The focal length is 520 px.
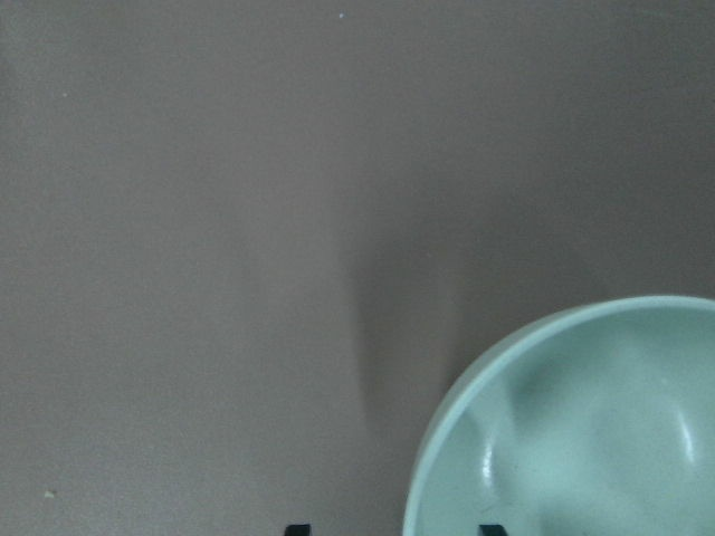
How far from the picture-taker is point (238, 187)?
0.18 m

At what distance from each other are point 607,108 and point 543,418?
115mm

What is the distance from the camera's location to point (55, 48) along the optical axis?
0.18 meters

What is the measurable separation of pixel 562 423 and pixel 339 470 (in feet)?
0.28

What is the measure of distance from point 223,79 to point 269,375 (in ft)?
0.35

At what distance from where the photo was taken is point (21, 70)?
0.18 m

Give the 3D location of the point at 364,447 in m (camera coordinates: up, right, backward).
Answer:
(-0.065, 0.002, -0.191)

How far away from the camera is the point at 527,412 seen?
0.19 metres

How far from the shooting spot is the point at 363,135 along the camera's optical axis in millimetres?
184

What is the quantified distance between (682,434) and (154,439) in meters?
0.19

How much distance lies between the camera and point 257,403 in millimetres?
188

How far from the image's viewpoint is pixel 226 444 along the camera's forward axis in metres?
0.19

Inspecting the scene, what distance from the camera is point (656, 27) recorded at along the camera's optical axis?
18.6cm

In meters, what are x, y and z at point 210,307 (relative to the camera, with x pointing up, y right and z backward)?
(-0.013, -0.053, -0.185)

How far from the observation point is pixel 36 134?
17.9cm

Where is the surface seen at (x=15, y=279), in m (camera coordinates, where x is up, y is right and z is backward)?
(-0.003, -0.120, -0.182)

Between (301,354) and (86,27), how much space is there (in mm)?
136

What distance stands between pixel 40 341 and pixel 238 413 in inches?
2.92
